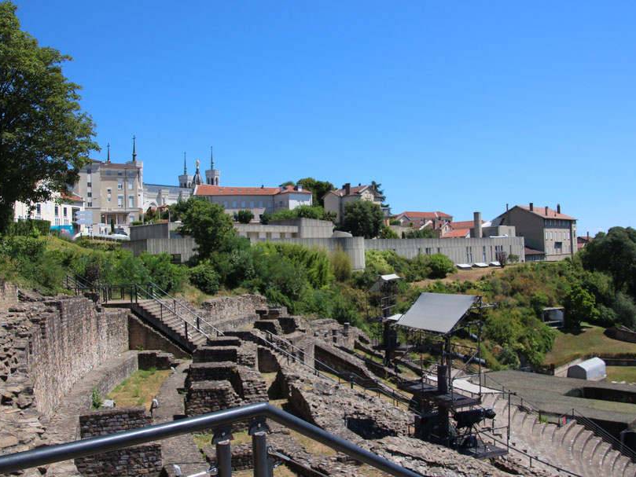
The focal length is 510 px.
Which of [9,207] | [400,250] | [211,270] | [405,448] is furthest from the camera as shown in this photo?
[400,250]

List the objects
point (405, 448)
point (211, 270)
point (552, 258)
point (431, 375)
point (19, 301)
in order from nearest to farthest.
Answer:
point (405, 448) < point (19, 301) < point (431, 375) < point (211, 270) < point (552, 258)

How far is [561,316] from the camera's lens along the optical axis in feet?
151

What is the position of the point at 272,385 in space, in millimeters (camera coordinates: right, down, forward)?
(-1325, 4263, 14821)

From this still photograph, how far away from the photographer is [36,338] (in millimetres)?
9797

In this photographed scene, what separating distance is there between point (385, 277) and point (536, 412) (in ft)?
33.6

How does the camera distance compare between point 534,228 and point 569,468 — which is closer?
point 569,468

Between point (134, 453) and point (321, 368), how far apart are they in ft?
42.1

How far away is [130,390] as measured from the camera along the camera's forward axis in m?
13.4

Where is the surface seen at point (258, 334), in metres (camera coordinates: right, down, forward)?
(-2.08, 3.34, 17.77)

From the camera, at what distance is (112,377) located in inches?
538

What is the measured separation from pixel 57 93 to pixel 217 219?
14757 millimetres

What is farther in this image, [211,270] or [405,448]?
[211,270]

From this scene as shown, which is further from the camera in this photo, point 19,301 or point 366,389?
point 366,389

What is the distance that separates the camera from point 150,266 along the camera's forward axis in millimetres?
25046

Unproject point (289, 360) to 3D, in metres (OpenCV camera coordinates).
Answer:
(-0.97, 4.16, 17.46)

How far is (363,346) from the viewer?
2620 centimetres

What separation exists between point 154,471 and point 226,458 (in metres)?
6.58

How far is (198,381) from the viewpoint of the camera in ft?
39.4

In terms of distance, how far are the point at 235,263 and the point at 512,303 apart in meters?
26.3

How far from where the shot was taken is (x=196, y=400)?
10.6 metres

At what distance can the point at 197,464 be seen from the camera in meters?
7.50

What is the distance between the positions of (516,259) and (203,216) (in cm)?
4489
